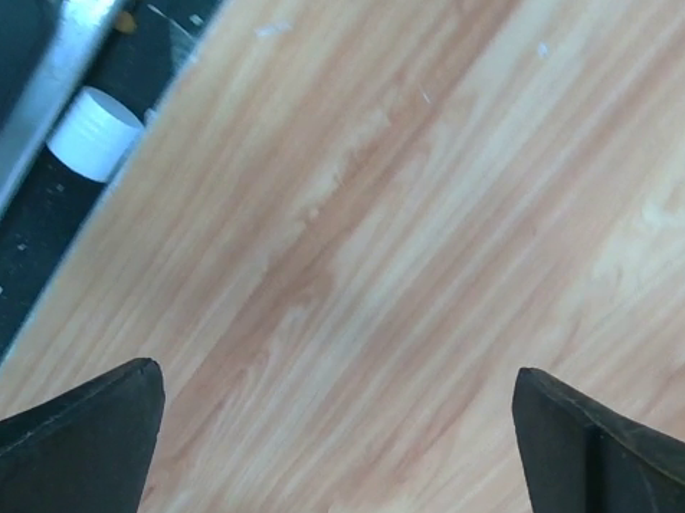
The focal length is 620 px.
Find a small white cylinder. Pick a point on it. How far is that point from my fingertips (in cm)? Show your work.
Where the fingertips would meet: pixel (334, 381), depth ≈ 14.9 cm
Small white cylinder: pixel (97, 134), depth ≈ 18.2 cm
Ahead = object depth - fingertip depth = 18.2 - 14.9 = 3.3 cm
Right of the fingertips ≈ -7.2 cm
Down from the fingertips ≈ -6.9 cm
Straight-line distance = sqrt(ahead^2 + right^2 + down^2) = sqrt(3.3^2 + (-7.2)^2 + (-6.9)^2) = 10.5 cm
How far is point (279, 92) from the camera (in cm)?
18.5
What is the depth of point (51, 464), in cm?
9.7
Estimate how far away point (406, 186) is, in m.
0.210
